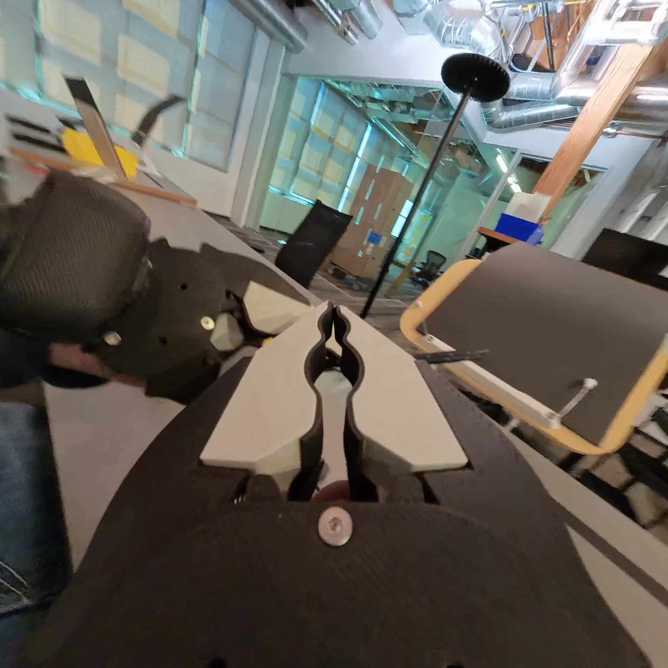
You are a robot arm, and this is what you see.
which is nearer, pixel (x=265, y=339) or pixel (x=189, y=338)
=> pixel (x=189, y=338)
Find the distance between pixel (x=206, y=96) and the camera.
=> 13.4 feet.
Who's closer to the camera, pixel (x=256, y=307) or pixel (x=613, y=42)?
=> Pixel (x=256, y=307) is nearer.
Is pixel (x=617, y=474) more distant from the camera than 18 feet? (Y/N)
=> N
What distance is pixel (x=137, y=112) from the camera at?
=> Depth: 12.1 feet.
